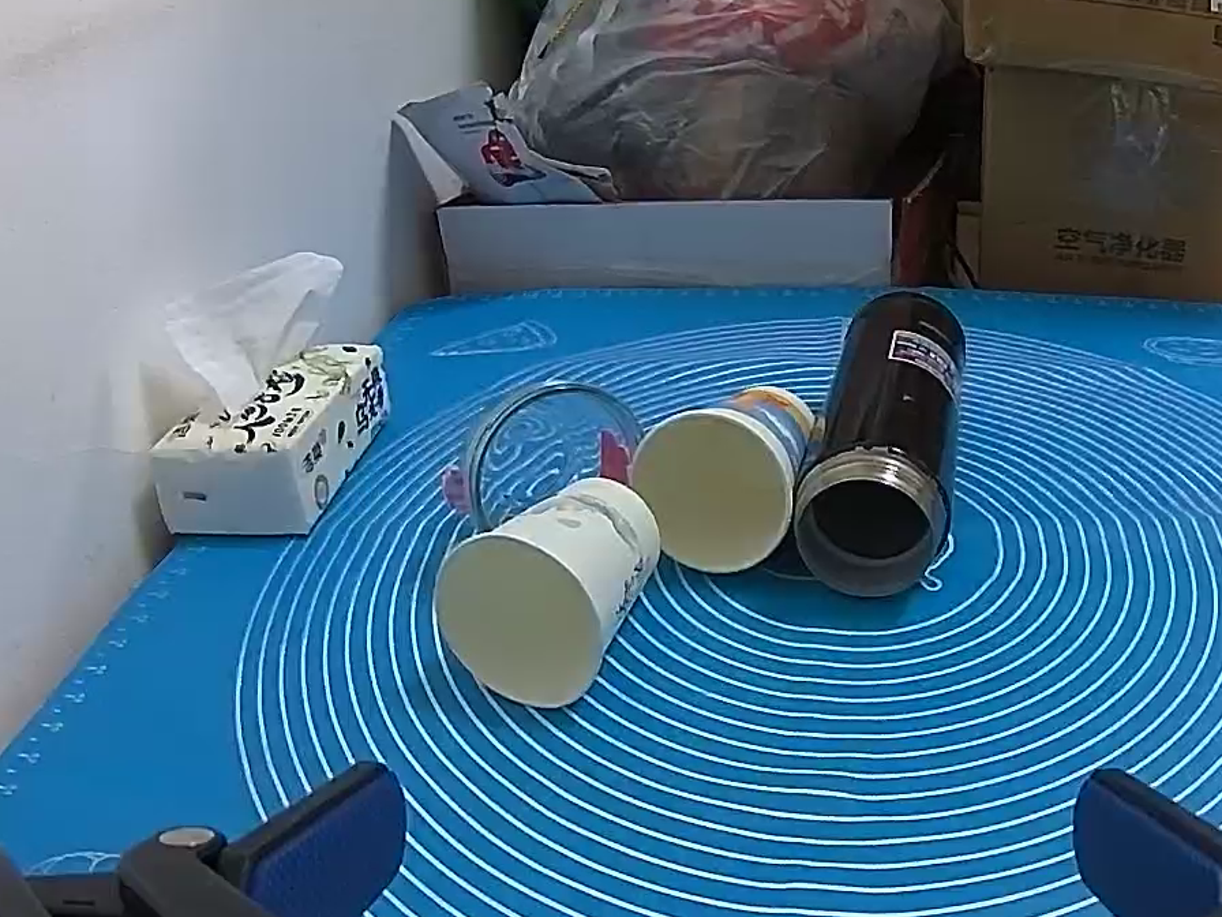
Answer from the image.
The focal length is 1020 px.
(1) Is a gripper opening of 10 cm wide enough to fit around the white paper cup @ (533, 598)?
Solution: Yes.
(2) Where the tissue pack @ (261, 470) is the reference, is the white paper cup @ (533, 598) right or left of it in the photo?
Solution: Right.
